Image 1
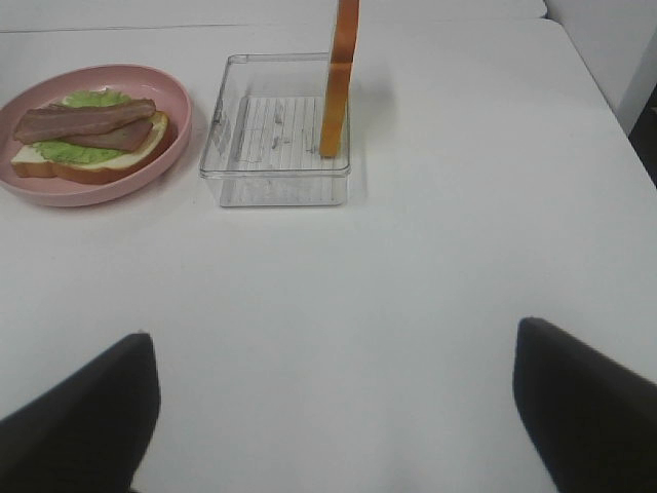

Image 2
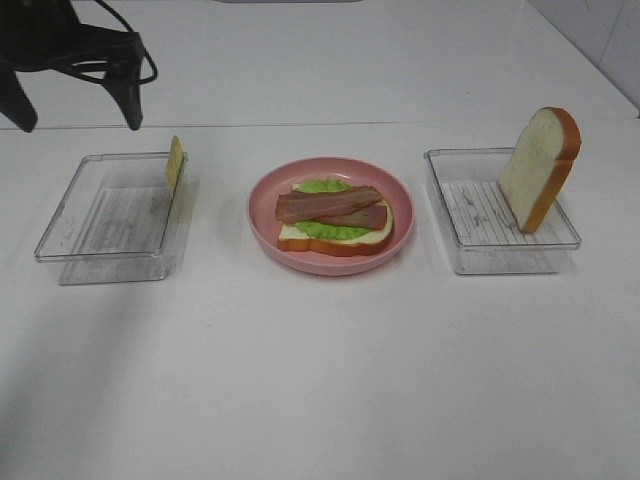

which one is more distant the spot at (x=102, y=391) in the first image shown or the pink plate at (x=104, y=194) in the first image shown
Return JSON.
{"result": "pink plate at (x=104, y=194) in the first image shown"}
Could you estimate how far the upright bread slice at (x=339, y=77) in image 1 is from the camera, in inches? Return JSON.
{"result_in": 17.6}
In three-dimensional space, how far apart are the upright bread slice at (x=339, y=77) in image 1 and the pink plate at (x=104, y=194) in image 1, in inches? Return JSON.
{"result_in": 9.3}
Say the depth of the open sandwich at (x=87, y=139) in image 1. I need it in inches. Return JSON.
{"result_in": 19.8}
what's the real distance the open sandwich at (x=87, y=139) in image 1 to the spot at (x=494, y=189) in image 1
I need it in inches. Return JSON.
{"result_in": 15.5}
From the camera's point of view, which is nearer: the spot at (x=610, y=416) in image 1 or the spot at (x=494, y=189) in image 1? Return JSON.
{"result": "spot at (x=610, y=416) in image 1"}
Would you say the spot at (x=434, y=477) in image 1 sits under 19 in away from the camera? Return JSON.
{"result": true}
